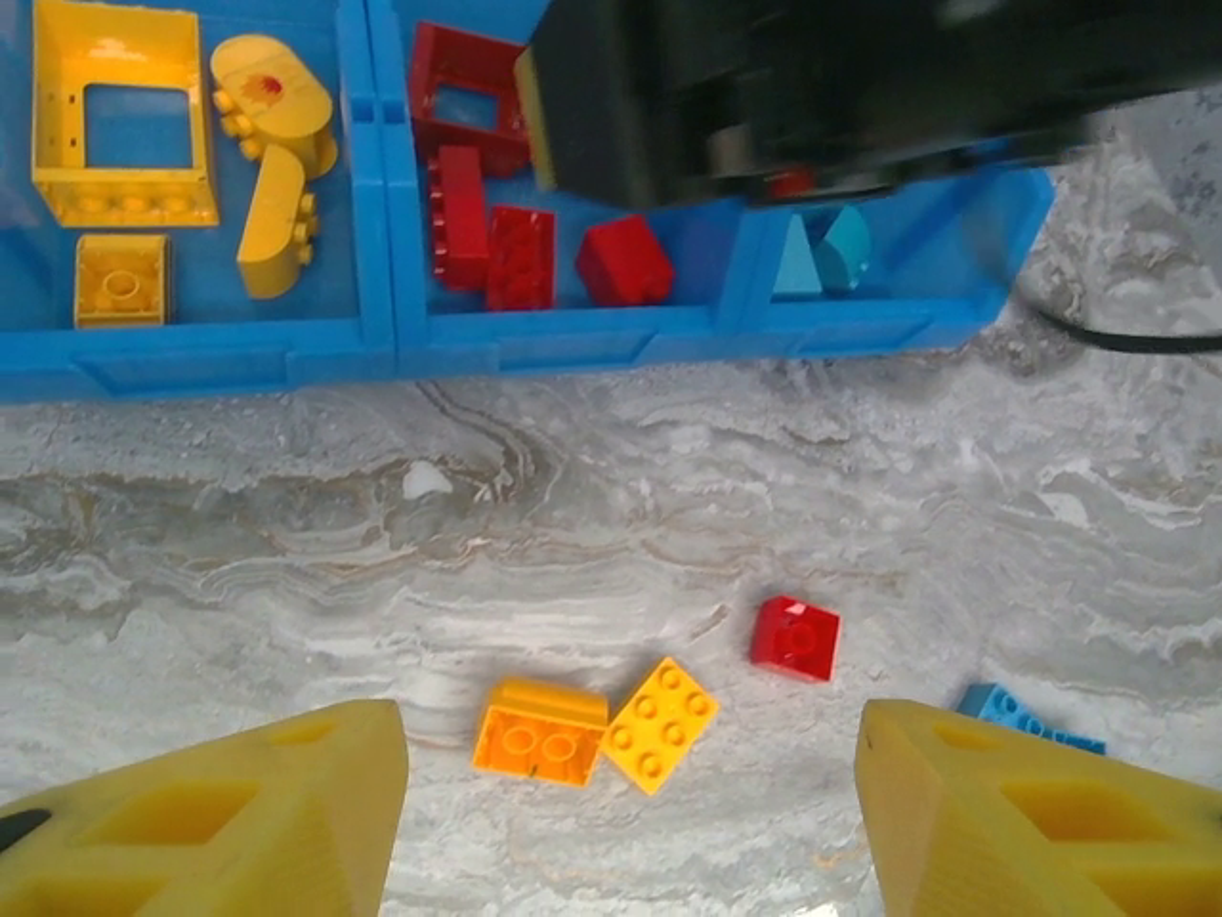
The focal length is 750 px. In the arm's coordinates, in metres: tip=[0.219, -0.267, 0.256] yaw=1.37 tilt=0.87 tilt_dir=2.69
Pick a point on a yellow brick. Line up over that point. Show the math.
Yellow brick: at (652, 736)
Going straight down, the gripper lands at: (462, 757)
Gap right in the picture ~ 0.075 m
Gap up in the picture ~ 0.009 m
Picture right, in the arm's axes = (cos(yaw), sin(yaw)) = (cos(1.37), sin(1.37)) = (0.199, 0.980)
Picture up, in the arm's axes = (-sin(yaw), cos(yaw)) = (-0.980, 0.199)
Move = gap right * picture right + gap up * picture up = 0.075 * (0.199, 0.980) + 0.009 * (-0.980, 0.199) = (0.006, 0.075) m
Target = tip + move = (0.219, -0.267) + (0.006, 0.075) = (0.225, -0.192) m
Length of the move = sqrt(0.006**2 + 0.075**2) = 0.075 m
Lined up before the move (within 0.02 m)? 0.075 >= 0.02, so no
